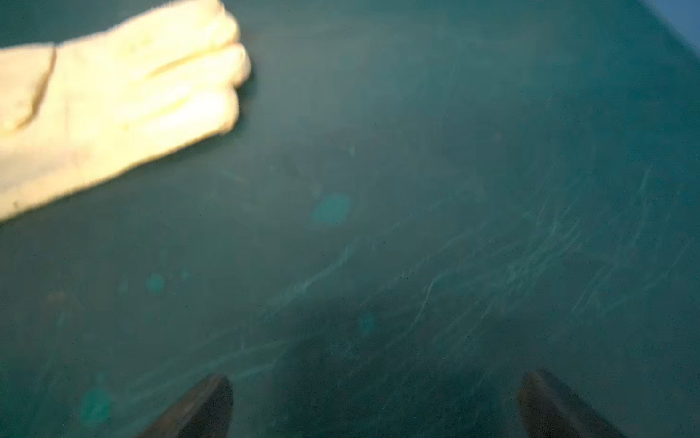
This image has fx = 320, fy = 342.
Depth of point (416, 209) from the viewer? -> Approx. 16.4 cm.
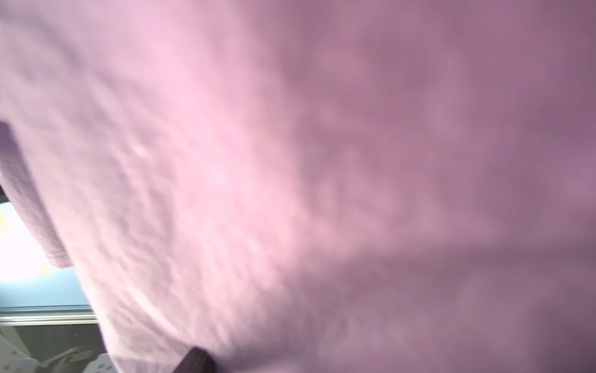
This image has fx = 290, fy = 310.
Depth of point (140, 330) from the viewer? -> Approx. 9.5 cm.
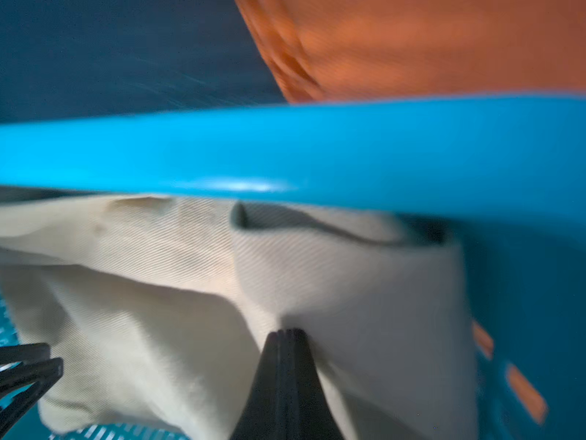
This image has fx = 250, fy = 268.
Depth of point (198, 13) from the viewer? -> Approx. 13.1 cm.
